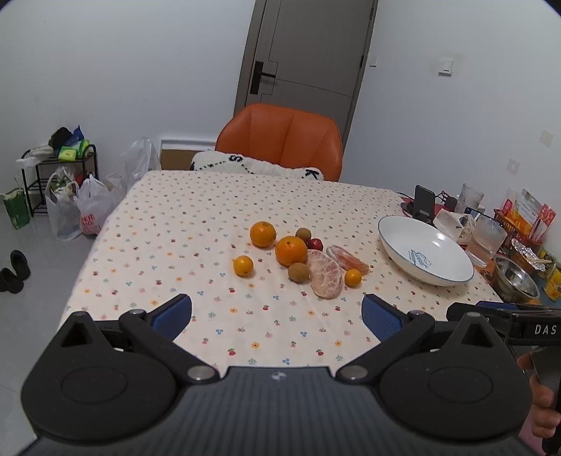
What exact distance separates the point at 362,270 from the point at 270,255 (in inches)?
5.35

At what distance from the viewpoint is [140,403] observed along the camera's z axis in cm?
4.3

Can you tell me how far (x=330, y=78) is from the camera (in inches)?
63.77

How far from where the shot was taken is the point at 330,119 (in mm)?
907

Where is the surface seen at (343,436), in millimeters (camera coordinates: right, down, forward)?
(13, 40, 39)

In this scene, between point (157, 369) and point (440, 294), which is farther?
point (440, 294)

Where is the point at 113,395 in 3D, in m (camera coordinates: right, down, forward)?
(-0.039, 0.038, 0.043)

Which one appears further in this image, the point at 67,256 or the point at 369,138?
the point at 369,138

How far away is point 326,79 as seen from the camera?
162.4 cm

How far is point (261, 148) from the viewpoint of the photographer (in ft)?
3.15

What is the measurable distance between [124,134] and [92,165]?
0.33 meters

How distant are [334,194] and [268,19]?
1.49 meters

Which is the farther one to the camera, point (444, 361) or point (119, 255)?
point (119, 255)

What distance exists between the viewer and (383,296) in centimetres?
33.7

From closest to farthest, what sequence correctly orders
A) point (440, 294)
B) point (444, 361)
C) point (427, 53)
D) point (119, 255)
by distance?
point (444, 361)
point (119, 255)
point (440, 294)
point (427, 53)

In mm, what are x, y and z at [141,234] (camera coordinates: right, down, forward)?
(-207, 0, 354)

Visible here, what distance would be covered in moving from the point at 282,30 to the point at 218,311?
181.5 cm

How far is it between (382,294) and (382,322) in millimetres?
256

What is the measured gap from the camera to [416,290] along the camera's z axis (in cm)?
36.1

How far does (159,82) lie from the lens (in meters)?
1.38

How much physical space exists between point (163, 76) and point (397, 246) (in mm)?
1701

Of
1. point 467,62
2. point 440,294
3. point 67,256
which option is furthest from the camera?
point 67,256

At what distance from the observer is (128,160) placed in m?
1.37
